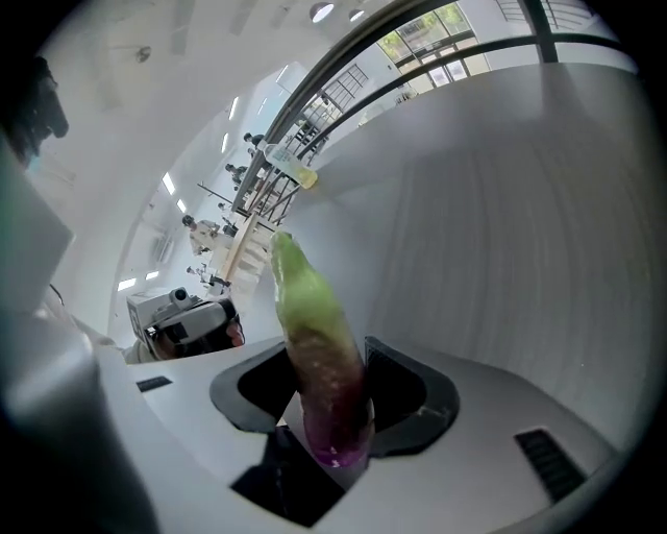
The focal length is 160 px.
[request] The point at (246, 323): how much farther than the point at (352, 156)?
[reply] 78 millimeters
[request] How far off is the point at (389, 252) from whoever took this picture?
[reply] 193 millimeters
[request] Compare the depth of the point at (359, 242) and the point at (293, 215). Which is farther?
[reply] The point at (293, 215)
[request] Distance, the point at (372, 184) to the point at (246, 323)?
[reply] 535 millimeters
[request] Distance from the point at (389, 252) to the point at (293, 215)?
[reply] 417 millimeters
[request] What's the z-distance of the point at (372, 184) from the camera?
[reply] 274 millimeters
